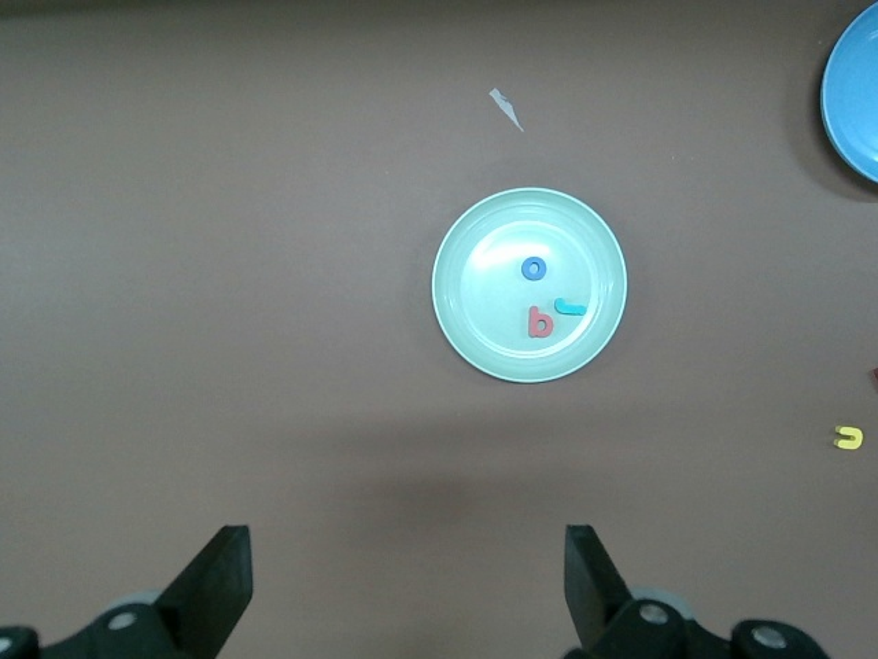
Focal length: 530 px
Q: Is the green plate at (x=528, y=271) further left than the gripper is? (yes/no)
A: No
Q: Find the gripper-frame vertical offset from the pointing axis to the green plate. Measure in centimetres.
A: 9.5 centimeters up
